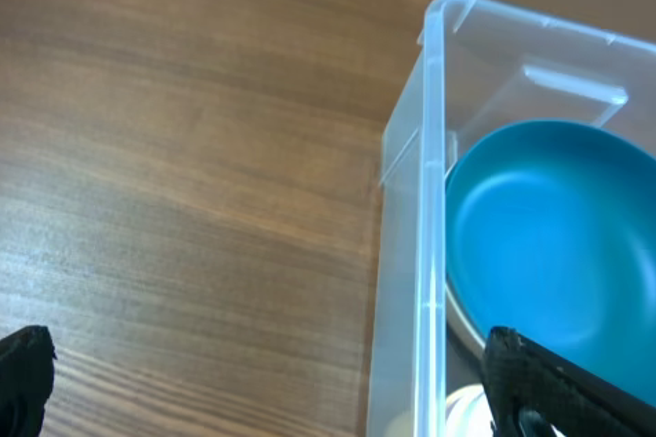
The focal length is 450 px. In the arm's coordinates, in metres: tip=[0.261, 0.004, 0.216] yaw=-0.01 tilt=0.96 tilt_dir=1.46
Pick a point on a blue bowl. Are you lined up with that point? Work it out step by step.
Blue bowl: pixel (578, 230)
Going straight down, the gripper lands at: (217, 404)
Error right in the picture: about 0.278 m
Error up in the picture: about 0.127 m
Picture right, in the arm's axes = (cos(yaw), sin(yaw)) = (cos(-0.01), sin(-0.01)) = (1.000, -0.010)
Picture up, in the arm's axes = (-sin(yaw), cos(yaw)) = (0.010, 1.000)
Move = error right * picture right + error up * picture up = 0.278 * (1.000, -0.010) + 0.127 * (0.010, 1.000) = (0.279, 0.124) m
Goal = tip + move = (0.261, 0.004) + (0.279, 0.124) = (0.540, 0.128) m
Length of the move = sqrt(0.279^2 + 0.124^2) = 0.305 m
Lined up (within 0.02 m)? 0.305 >= 0.02, so no
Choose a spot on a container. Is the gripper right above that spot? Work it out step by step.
Container: pixel (516, 65)
Going straight down, the gripper lands at: (217, 404)
Error right in the picture: about 0.213 m
Error up in the picture: about 0.236 m
Picture right, in the arm's axes = (cos(yaw), sin(yaw)) = (cos(-0.01), sin(-0.01)) = (1.000, -0.010)
Picture up, in the arm's axes = (-sin(yaw), cos(yaw)) = (0.010, 1.000)
Move = error right * picture right + error up * picture up = 0.213 * (1.000, -0.010) + 0.236 * (0.010, 1.000) = (0.215, 0.234) m
Goal = tip + move = (0.261, 0.004) + (0.215, 0.234) = (0.476, 0.238) m
Length of the move = sqrt(0.215^2 + 0.234^2) = 0.318 m
Lined up (within 0.02 m)? 0.318 >= 0.02, so no
